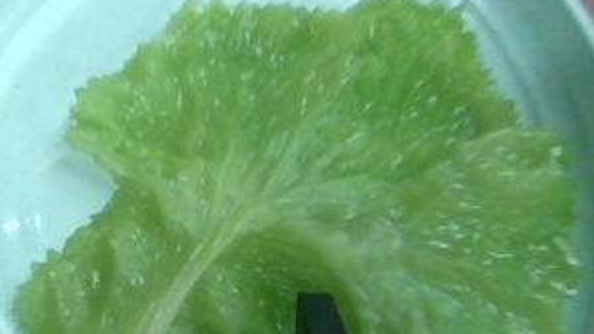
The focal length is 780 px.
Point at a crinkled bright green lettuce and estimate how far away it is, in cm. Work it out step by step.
Position in the image: (289, 149)
Endpoints: (18, 298), (565, 147)
Apparent size = √((565 - 18)² + (298 - 147)²) = 567 px
True size ≈ 14.3 cm
Depth = focal length · true size / apparent size = 780 · 14.3 / 567 = 19.7 cm
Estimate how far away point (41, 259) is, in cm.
19.7
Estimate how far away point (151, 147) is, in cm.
19.9
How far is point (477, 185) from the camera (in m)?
0.19
